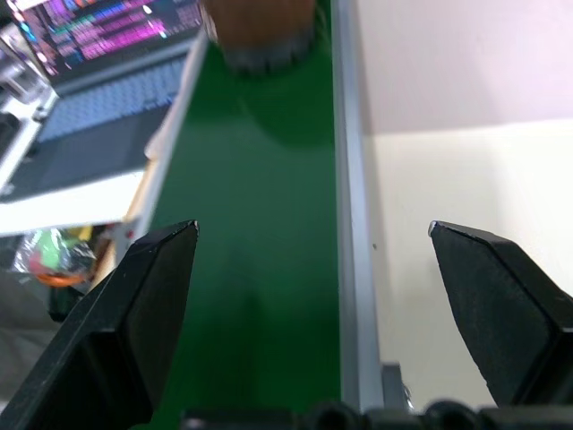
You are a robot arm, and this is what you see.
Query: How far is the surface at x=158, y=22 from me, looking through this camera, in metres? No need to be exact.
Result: 0.47 metres.
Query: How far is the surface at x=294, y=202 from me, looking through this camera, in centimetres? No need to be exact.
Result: 14 centimetres.
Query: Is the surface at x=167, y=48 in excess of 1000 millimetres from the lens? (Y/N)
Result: N.
